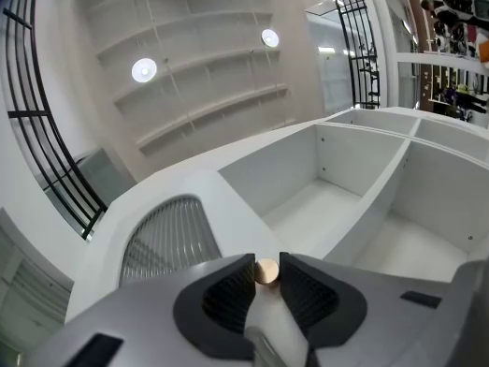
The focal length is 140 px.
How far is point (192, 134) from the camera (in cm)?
340.9
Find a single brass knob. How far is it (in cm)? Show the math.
Position in the image: (266, 272)
Edges: (266, 258), (266, 285)
Span in the image = 285 − 258 = 27 px
Actual span ≈ 2.0 cm
Distance from the camera = focal length × actual span / span in the image = 140 × 2.0 / 27 = 10.4 cm
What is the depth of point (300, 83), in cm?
384.3
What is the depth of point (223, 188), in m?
0.25
